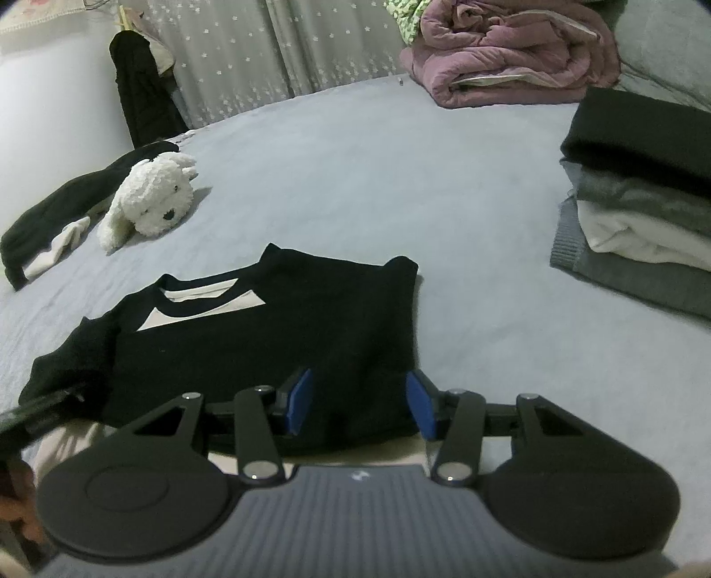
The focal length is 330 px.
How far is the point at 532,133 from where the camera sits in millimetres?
445

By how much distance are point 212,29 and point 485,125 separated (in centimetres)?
222.0

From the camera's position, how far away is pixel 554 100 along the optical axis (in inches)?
22.09

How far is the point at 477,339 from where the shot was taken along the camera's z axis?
0.697 ft

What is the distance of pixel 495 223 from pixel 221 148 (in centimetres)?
80.2

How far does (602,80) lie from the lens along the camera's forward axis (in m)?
0.51

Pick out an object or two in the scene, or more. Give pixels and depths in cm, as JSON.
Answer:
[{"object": "white plush dog", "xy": [150, 200], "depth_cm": 44.1}, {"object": "rolled pink quilt", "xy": [510, 48], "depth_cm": 52.3}]

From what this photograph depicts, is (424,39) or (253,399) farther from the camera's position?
(424,39)

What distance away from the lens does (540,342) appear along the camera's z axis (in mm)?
198

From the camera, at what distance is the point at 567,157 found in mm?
178

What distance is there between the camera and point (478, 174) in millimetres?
374

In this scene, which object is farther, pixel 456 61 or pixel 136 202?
pixel 456 61

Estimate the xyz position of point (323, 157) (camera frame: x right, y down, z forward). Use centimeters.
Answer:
(-5.9, -23.3, 52.3)

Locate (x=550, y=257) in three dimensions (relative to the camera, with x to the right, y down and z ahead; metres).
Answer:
(0.159, -0.032, 0.241)

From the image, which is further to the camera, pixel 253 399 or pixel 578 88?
pixel 578 88

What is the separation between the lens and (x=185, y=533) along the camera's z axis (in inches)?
1.41

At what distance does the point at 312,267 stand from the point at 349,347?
106mm

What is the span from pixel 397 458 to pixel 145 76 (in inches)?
104.09
